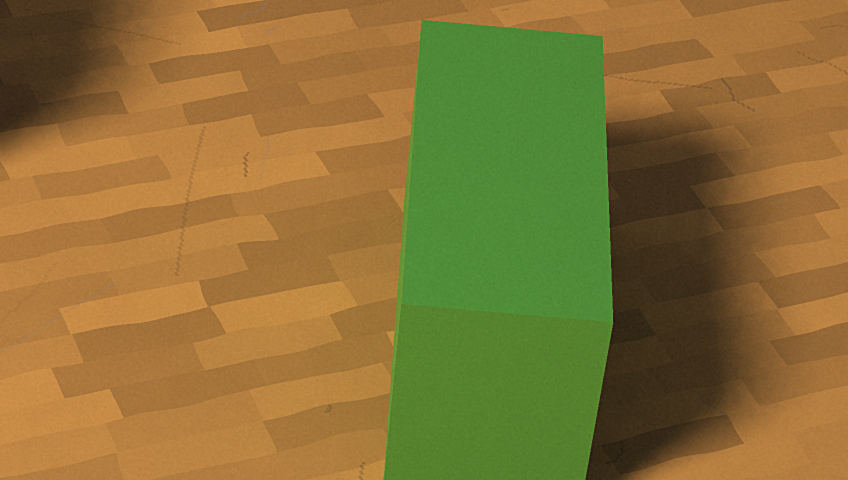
At what distance from the camera does the surface at (744, 10) appear?
A. 64.6cm B. 25.2cm C. 15.8cm D. 40.4cm
A
What's the range from the camera to the block at pixel (502, 258)?
A. 47.0cm B. 24.3cm
A
So how far away from us is the surface at (475, 188) in this picture?
A. 48.7cm B. 98.2cm C. 198.0cm
A
What distance is the surface at (847, 328) from the camera at?
A. 83.6cm B. 54.4cm
B
